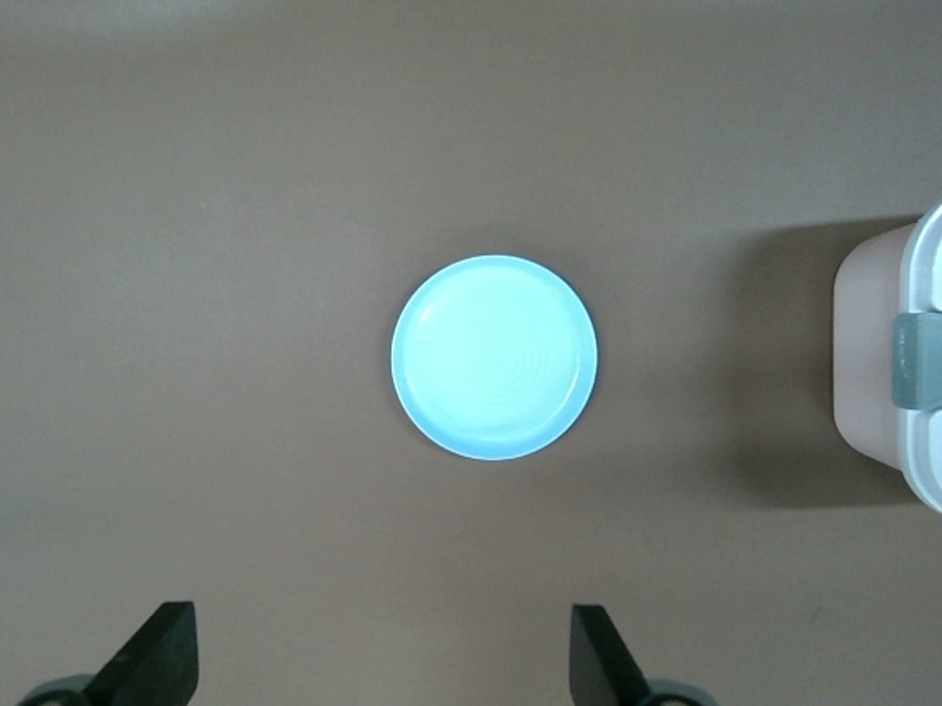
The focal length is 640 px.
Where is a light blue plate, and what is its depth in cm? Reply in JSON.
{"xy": [495, 359], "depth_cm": 58.6}
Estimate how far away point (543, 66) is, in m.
0.558
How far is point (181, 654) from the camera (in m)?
0.143
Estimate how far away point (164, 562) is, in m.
0.639
